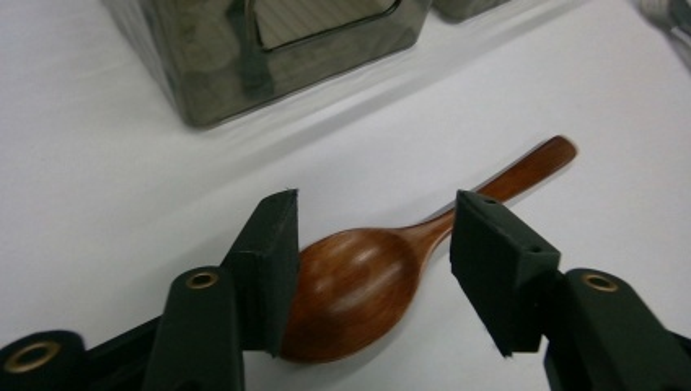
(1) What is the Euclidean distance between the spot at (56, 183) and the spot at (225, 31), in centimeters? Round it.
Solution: 10 cm
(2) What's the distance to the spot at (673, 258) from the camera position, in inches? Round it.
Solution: 7 in
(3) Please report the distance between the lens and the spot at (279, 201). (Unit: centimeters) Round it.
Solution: 9 cm
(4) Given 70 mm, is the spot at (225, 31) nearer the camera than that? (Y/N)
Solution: N
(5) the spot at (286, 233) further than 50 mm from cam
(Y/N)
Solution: Y
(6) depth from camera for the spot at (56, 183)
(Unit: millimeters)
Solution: 150 mm
